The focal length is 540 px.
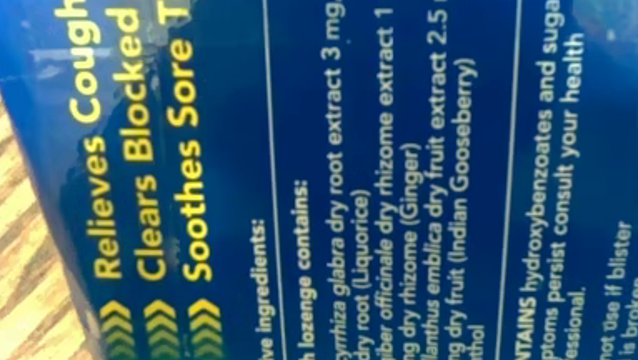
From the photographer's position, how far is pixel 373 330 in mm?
58

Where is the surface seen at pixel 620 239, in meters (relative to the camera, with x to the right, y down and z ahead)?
(0.032, 0.006, 0.053)

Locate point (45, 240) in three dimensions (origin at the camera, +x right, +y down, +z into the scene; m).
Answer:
(-0.047, 0.011, 0.099)

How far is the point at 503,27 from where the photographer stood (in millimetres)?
48

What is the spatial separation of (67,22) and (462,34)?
1.43 inches

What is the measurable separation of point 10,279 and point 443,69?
0.293ft

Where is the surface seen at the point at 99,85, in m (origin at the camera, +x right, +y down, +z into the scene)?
(-0.020, -0.009, 0.054)

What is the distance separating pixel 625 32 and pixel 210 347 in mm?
53

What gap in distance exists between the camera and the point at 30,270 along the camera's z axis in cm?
10.2

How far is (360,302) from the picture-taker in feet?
0.188

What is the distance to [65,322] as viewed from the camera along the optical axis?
105 millimetres

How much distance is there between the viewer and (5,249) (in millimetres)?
101

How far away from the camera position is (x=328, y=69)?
0.051m

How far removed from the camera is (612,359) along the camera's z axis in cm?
5.6

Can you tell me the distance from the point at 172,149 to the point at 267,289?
17 millimetres

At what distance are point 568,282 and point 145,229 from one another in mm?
45

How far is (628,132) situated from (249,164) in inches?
1.48

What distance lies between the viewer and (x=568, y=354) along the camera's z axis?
0.186 feet
